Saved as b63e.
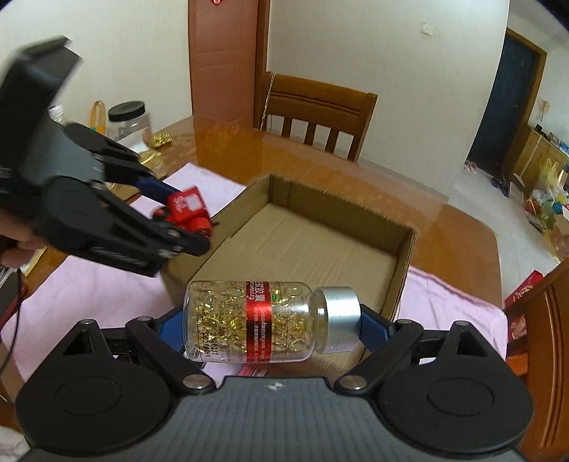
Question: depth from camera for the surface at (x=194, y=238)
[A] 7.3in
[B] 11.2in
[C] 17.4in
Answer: A

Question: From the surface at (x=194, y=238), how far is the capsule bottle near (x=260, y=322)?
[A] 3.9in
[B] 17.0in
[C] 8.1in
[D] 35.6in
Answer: A

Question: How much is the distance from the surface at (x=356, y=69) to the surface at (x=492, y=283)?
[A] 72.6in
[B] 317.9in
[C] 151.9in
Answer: A

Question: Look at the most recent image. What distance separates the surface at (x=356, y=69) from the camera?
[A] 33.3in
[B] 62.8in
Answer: B

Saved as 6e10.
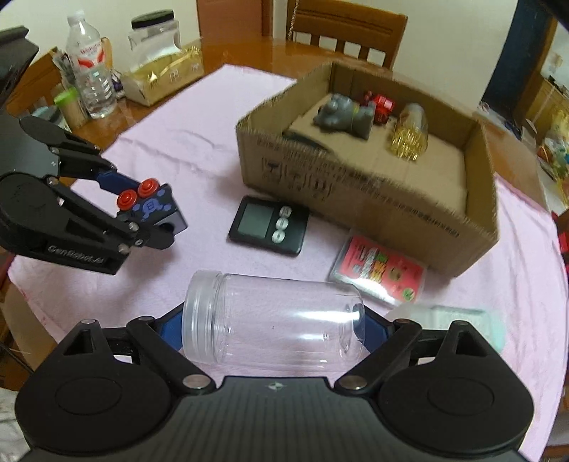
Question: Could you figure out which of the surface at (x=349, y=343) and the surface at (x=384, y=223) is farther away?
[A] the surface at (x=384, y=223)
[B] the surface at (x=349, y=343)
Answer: A

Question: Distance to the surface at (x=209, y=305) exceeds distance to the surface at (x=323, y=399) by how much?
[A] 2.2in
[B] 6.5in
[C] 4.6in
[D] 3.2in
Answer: A

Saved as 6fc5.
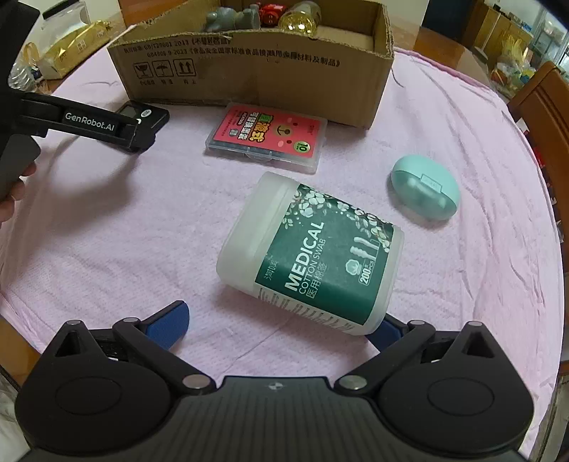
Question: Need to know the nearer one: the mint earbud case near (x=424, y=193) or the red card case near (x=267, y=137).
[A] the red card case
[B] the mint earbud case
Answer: B

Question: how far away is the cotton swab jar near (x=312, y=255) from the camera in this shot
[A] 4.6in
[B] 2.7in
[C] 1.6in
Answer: A

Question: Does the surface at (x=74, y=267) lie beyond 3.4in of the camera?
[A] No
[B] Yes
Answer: B

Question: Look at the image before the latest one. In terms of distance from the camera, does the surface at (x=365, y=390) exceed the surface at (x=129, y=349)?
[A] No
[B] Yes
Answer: A

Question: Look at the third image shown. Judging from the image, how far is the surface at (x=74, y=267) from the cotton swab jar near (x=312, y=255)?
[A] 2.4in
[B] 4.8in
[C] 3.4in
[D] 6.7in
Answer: D

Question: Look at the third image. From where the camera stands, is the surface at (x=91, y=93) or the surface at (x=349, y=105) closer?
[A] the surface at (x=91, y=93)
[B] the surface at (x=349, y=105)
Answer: B

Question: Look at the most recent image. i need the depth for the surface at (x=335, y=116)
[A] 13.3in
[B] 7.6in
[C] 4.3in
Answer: B

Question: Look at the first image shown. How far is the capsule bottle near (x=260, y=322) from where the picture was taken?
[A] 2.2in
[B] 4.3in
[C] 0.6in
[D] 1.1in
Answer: B

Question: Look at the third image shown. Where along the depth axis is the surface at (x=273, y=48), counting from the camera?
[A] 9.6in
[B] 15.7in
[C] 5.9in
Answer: C

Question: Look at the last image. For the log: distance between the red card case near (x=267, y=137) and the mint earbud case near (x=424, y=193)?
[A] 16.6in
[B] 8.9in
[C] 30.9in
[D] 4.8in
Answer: D

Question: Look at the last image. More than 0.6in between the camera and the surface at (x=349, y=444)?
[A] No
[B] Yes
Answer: B

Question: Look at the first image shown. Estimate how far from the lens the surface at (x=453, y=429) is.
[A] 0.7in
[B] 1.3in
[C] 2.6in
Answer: B

